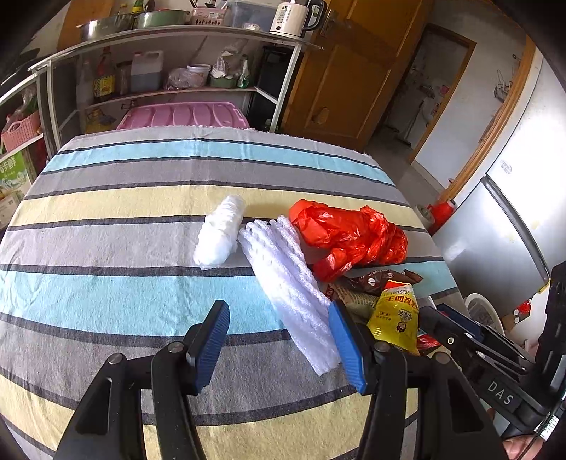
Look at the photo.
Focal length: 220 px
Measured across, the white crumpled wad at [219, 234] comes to 2.8 centimeters.
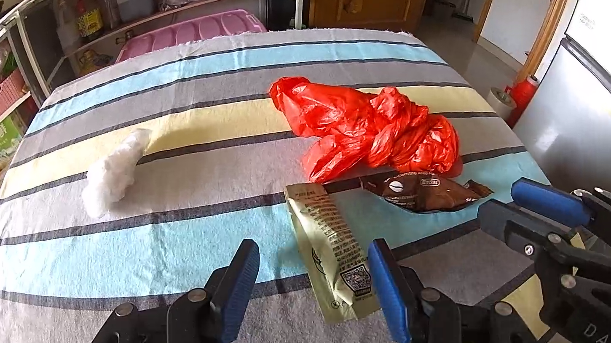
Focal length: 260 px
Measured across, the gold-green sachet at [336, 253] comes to 2.9 centimeters.
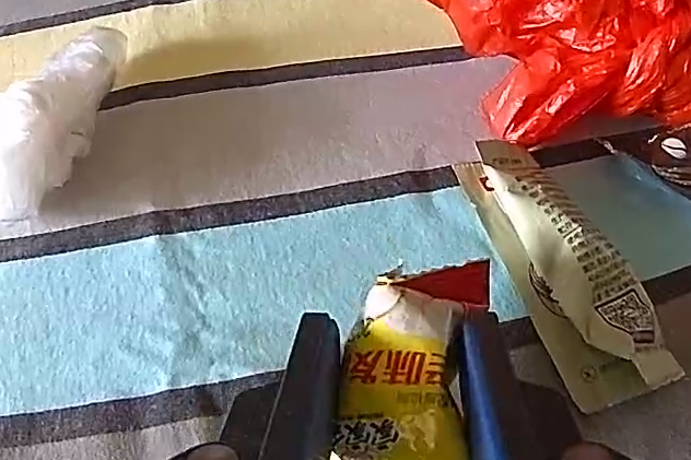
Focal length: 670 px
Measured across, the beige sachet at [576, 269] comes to 2.7 centimeters.
